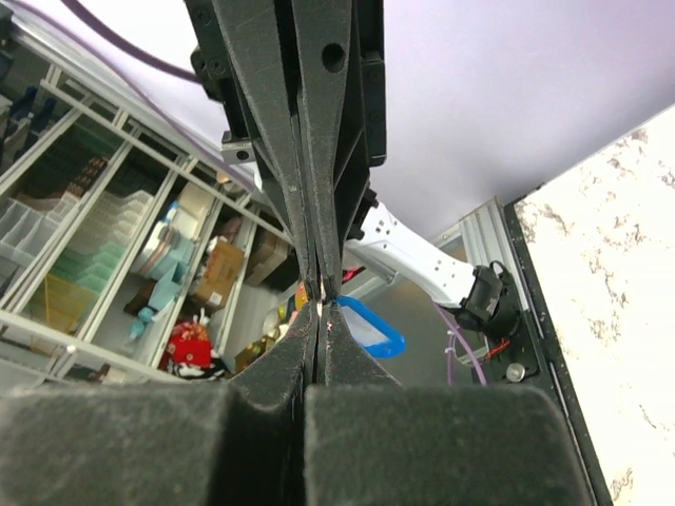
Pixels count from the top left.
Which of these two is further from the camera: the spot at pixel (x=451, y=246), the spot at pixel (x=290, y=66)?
The spot at pixel (x=451, y=246)
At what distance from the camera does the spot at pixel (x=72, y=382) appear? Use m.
2.001 m
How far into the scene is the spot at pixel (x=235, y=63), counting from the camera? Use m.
0.142 m
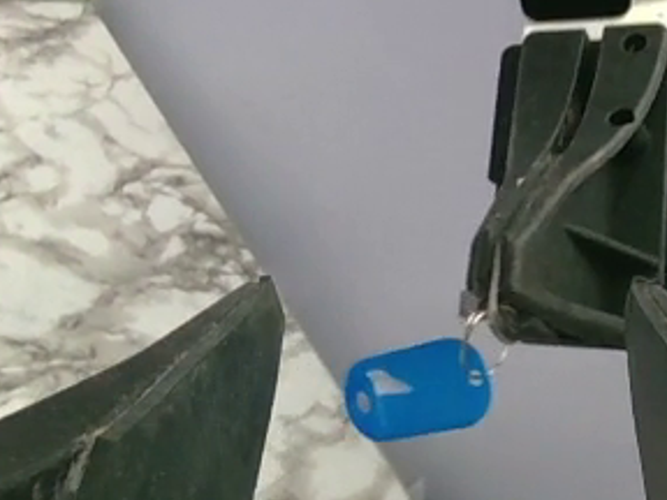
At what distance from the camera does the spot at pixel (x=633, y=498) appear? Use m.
0.866 m
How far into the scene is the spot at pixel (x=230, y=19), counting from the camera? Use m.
1.007 m
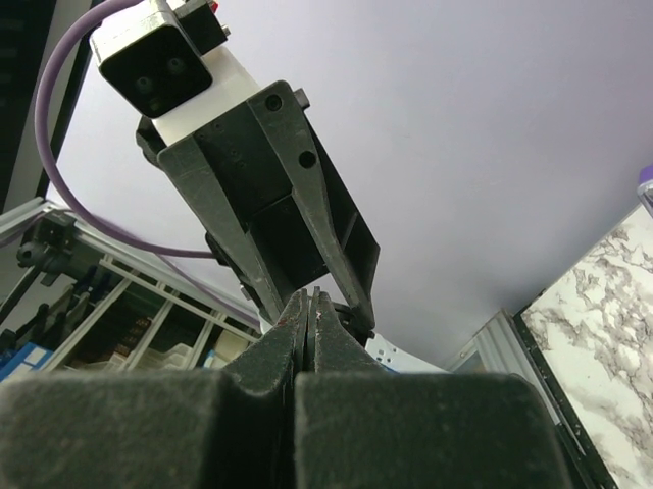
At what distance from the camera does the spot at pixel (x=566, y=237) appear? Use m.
0.768 m
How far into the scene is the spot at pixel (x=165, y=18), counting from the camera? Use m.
0.177 m
